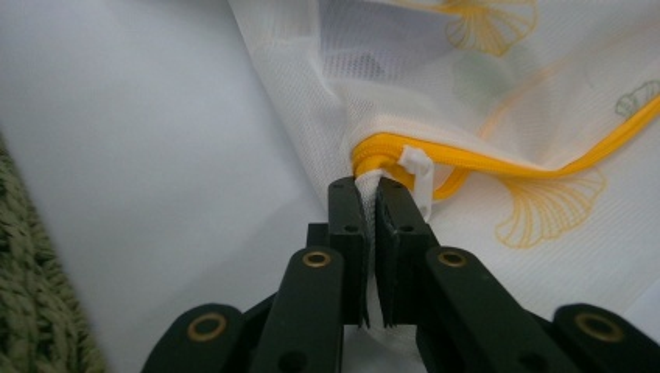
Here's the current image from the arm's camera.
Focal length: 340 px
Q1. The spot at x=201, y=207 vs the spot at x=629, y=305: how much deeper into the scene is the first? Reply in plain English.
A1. The spot at x=201, y=207 sits 3.0 centimeters further back.

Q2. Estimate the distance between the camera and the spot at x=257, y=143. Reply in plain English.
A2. About 13.6 centimeters from the camera.

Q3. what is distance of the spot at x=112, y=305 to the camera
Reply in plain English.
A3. I'd estimate 10.4 centimeters.

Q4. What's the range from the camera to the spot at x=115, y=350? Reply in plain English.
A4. Somewhere near 9.7 centimeters.

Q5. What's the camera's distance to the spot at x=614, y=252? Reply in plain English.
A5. The spot at x=614, y=252 sits about 11.2 centimeters away.

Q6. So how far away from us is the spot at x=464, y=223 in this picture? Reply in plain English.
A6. 10.3 centimeters.

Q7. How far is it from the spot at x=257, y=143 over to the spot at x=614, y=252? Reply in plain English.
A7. Close to 13.3 centimeters.

